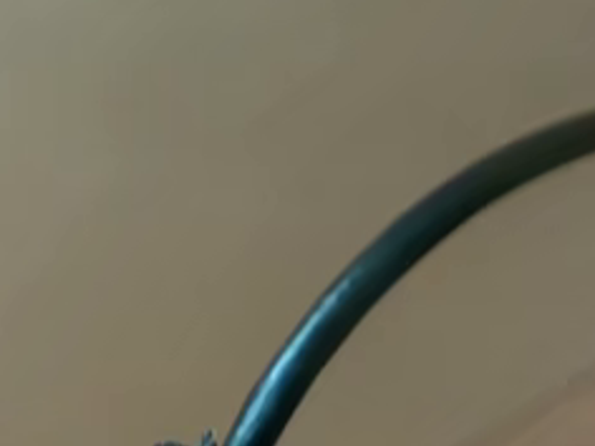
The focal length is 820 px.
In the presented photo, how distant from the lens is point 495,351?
0.67m

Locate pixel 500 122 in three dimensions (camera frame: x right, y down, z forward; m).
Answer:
(0.122, -0.062, 0.505)

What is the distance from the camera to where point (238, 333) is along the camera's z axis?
686mm

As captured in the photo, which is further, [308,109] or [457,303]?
[457,303]

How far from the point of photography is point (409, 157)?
20.87 inches

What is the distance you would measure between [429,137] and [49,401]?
1.593ft

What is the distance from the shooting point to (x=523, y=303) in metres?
0.62

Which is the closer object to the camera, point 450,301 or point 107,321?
point 450,301

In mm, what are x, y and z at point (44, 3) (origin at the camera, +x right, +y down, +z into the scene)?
(-150, -129, 467)

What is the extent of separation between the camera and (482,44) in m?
0.47

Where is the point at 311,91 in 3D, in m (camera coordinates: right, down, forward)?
(0.008, -0.080, 0.499)

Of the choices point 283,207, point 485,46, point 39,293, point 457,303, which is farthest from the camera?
point 39,293

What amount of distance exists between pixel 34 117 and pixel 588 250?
1.273ft

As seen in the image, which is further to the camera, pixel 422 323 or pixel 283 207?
pixel 422 323

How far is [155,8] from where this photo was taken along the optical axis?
1.520 feet

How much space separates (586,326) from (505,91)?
0.762 feet

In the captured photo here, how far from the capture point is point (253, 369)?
2.365 feet

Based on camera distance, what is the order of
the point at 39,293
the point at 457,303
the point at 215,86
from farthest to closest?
the point at 39,293, the point at 457,303, the point at 215,86

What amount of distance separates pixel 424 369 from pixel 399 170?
0.719ft

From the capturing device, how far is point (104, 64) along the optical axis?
19.56 inches

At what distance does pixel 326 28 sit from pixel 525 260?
23.4 cm

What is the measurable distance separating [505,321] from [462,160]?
16.7 cm

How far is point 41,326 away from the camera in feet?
2.31
